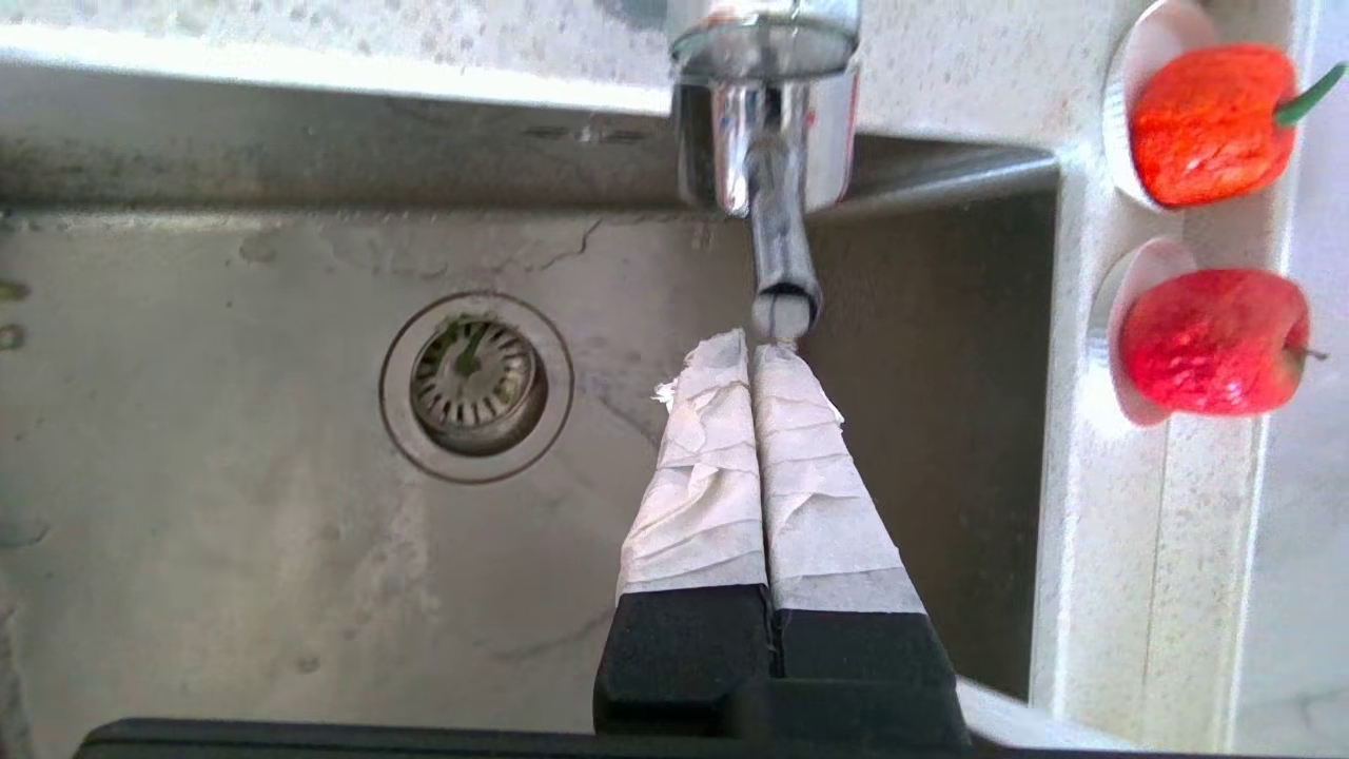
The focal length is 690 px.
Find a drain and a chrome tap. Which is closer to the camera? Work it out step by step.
Drain: pixel (475, 381), depth ≈ 42.7 cm
Chrome tap: pixel (761, 51), depth ≈ 15.1 cm
Comparison: 15.1 < 42.7
Closer: chrome tap
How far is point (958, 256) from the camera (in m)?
0.410
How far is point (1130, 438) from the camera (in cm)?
39.8
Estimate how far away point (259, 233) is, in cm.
35.6
